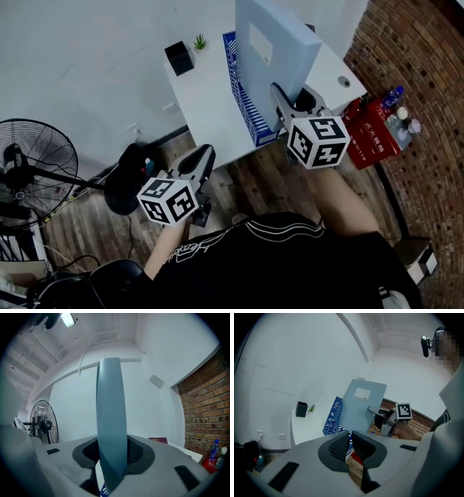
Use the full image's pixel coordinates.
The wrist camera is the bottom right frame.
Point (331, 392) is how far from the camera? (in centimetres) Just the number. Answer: 70.7
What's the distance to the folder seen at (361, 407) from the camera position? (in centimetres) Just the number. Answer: 28.3
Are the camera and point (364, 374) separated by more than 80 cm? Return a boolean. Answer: true
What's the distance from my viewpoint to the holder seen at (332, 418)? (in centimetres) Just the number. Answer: 34.3
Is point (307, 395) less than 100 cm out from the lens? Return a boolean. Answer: true
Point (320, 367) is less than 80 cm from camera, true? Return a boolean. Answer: true
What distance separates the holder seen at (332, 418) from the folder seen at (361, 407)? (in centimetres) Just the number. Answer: 19.7
